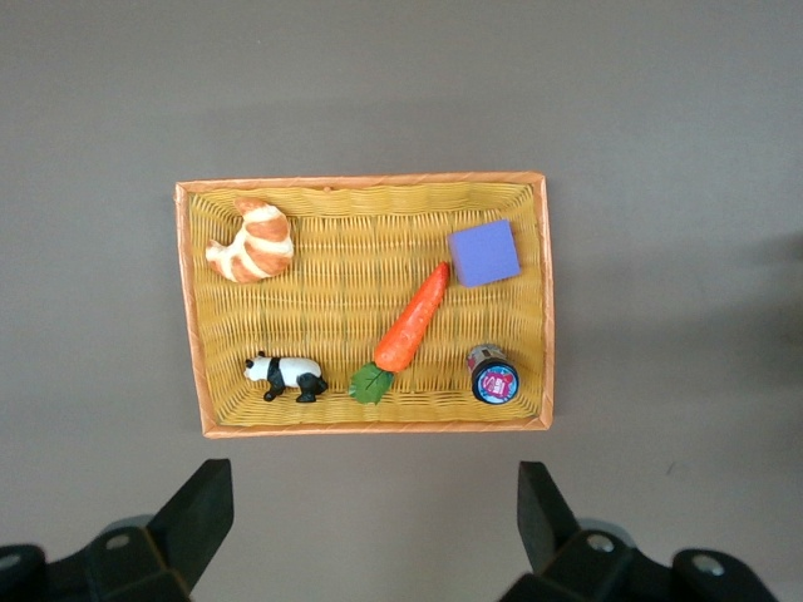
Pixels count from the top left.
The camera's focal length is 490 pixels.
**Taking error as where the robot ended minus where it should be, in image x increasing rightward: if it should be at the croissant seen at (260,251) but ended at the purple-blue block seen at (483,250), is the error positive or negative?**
positive

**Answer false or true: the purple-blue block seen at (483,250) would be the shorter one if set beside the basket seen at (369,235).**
true

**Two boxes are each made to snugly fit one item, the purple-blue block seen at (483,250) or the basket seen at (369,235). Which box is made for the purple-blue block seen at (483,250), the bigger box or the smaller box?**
the smaller box

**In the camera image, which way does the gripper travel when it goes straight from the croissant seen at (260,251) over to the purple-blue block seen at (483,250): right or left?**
right

